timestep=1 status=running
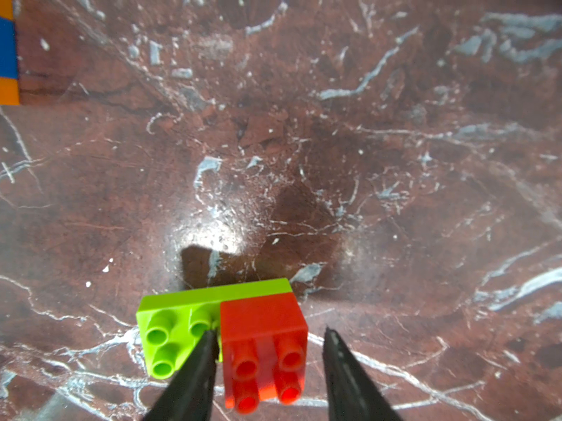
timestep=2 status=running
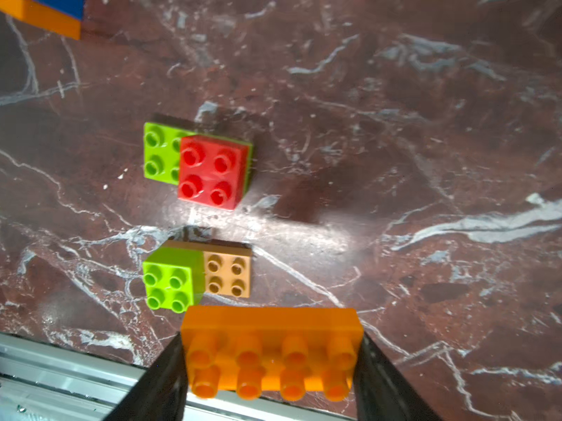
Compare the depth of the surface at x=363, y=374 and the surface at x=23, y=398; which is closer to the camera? surface at x=363, y=374
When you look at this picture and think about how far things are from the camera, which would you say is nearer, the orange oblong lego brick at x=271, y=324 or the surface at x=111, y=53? orange oblong lego brick at x=271, y=324
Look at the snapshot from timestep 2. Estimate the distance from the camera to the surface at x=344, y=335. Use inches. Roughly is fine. 3
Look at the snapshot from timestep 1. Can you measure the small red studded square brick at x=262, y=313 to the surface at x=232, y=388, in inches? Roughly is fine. 1
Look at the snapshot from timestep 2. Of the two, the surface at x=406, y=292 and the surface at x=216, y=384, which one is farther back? surface at x=406, y=292
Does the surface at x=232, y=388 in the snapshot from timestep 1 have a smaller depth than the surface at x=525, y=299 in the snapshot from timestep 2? yes
